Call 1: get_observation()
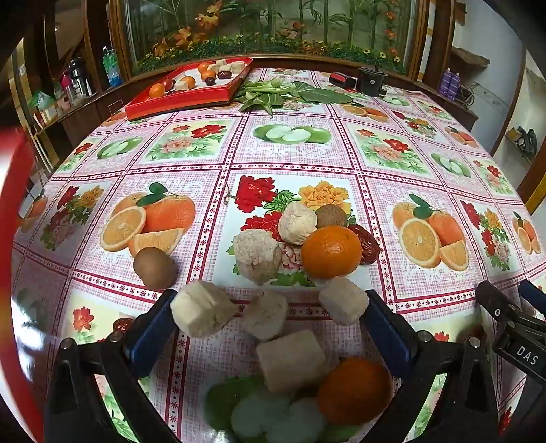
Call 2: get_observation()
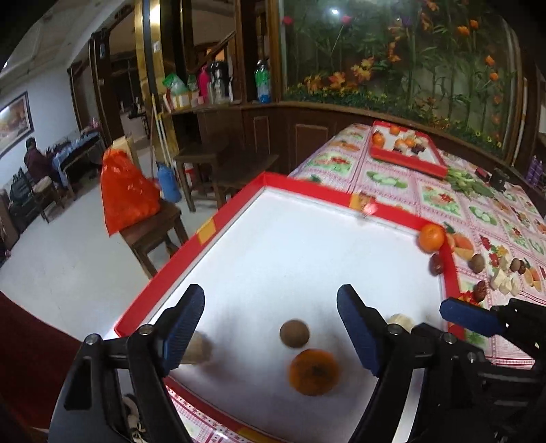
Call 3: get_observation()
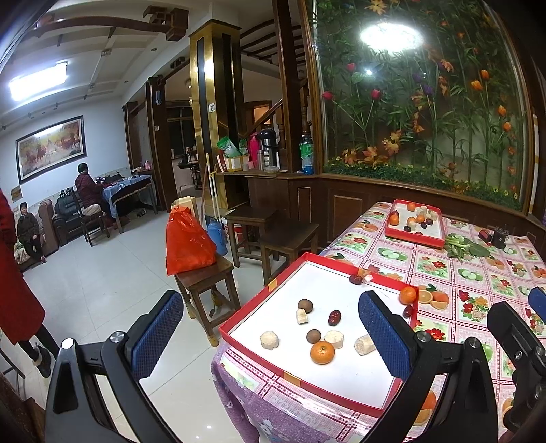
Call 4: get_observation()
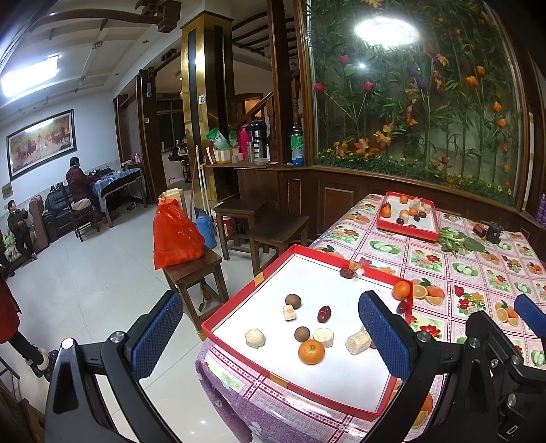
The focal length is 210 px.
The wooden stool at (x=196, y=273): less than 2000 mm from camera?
yes
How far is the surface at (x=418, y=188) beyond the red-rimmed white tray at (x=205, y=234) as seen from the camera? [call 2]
125 mm
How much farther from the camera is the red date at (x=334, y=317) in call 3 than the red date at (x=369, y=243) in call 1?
182 mm
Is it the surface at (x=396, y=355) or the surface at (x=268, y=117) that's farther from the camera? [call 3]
the surface at (x=268, y=117)
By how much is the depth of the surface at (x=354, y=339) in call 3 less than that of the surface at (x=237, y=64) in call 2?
879 mm
